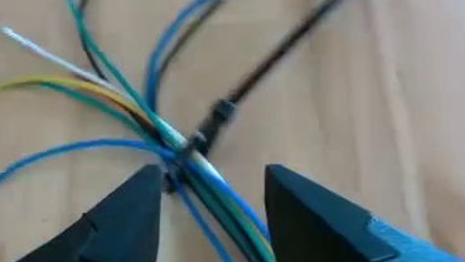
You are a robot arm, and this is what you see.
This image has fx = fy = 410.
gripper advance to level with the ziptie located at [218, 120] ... 5.8 centimetres.
